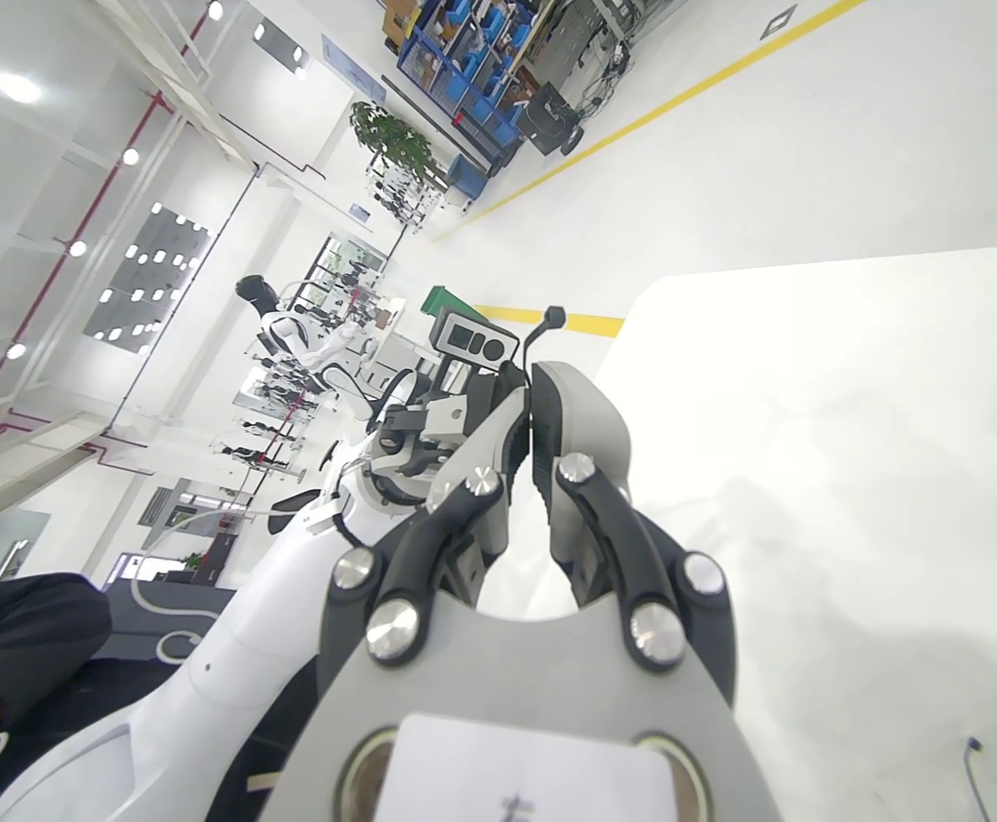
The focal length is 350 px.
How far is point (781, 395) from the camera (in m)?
0.319
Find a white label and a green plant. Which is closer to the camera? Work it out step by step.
White label: at (452, 769), depth: about 4.4 cm
Green plant: at (378, 129), depth: about 459.8 cm
Depths: 4.4 < 459.8
Answer: white label
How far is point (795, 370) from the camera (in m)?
0.320
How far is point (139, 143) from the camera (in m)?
5.075
